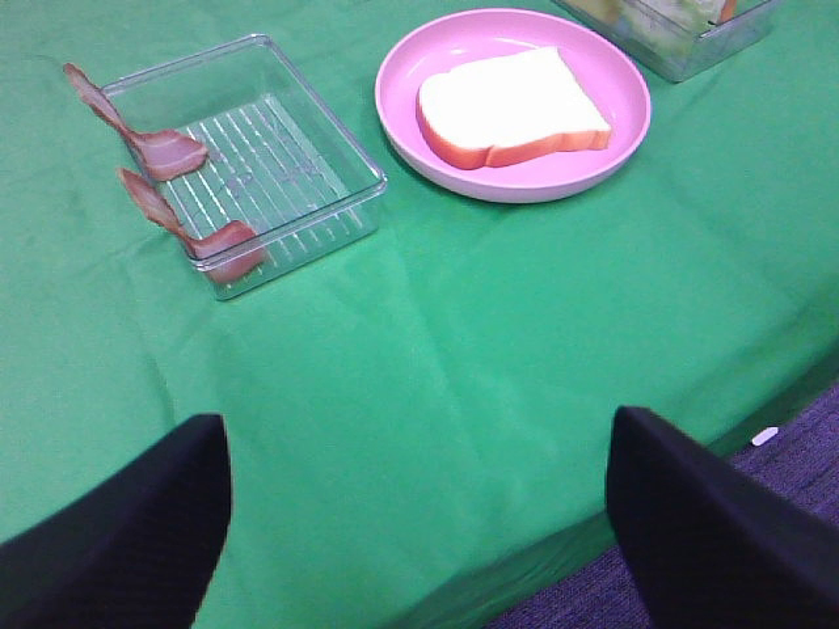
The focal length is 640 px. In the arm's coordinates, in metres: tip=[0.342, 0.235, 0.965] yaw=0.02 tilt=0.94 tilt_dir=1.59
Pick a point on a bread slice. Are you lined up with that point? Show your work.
Bread slice: pixel (517, 108)
Going straight down, the gripper lands at: (403, 615)
Offset right in the picture ≈ 0.083 m
Offset up in the picture ≈ 0.343 m
Picture right, in the arm's axes = (cos(yaw), sin(yaw)) = (cos(0.02), sin(0.02)) = (1.000, 0.020)
Picture up, in the arm's axes = (-sin(yaw), cos(yaw)) = (-0.020, 1.000)
Move = offset right * picture right + offset up * picture up = 0.083 * (1.000, 0.020) + 0.343 * (-0.020, 1.000) = (0.076, 0.345) m
Target = tip + move = (0.342, 0.235) + (0.076, 0.345) = (0.418, 0.580) m
Distance to move = sqrt(0.076^2 + 0.345^2) = 0.353 m
Lined up (within 0.02 m)? 0.353 >= 0.02, so no
